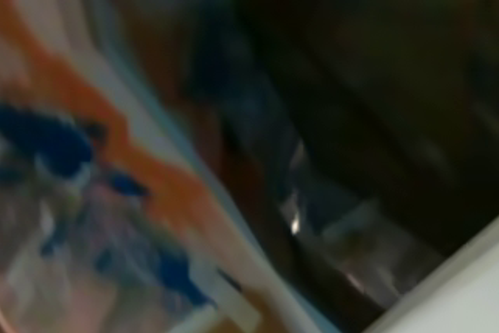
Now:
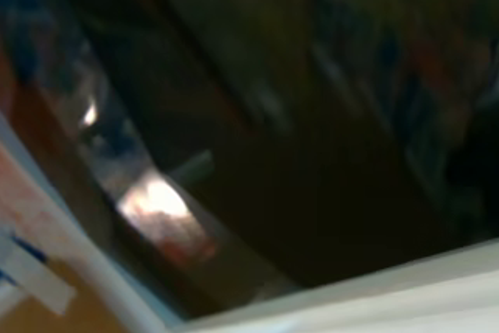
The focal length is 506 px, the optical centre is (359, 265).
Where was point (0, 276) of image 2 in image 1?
[207, 300]
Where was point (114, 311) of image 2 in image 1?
out of view
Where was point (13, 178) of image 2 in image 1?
[221, 224]
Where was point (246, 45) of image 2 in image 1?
[410, 109]
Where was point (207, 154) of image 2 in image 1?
[376, 200]
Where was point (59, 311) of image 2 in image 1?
[249, 332]
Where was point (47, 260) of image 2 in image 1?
[242, 289]
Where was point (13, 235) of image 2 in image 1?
[218, 269]
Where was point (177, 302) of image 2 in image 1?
[347, 326]
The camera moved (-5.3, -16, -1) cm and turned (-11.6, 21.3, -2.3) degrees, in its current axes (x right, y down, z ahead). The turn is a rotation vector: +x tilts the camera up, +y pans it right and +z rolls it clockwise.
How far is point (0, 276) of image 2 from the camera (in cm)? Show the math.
In image 1: (207, 300)
Lens distortion: small
Without the rotation = (207, 300) rotated by (11.6, -21.3, 2.3) degrees = (-39, 180)
Disparity in y = 180 - 276 = -96 px
Pixels from centre = 180 - 265 = -85 px
Depth = (focal length · move down - pixels from centre · move ahead) / disparity = (506 · (-16) - (-85) · (-1)) / (-96) = (-8096 - 85) / (-96) = -8181 / (-96) = 85.2 cm
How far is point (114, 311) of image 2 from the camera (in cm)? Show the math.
In image 1: out of view, so can't triangulate
Depth ≈ 95.5 cm
